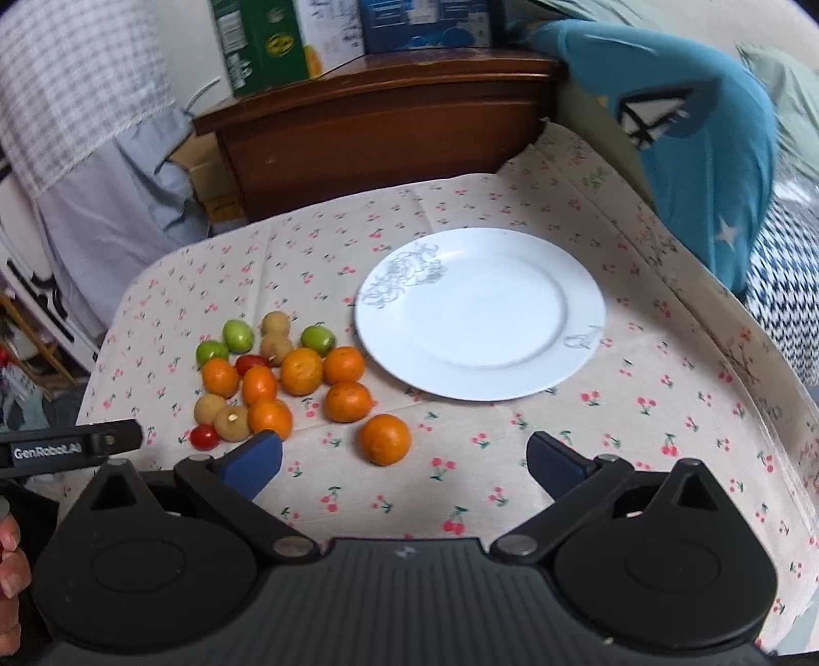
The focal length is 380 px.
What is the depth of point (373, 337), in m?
0.292
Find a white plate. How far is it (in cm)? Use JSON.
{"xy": [578, 286], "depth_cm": 30.2}
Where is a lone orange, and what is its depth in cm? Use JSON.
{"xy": [384, 439], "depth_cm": 22.1}
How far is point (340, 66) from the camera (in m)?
0.448
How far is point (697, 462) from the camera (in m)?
0.072
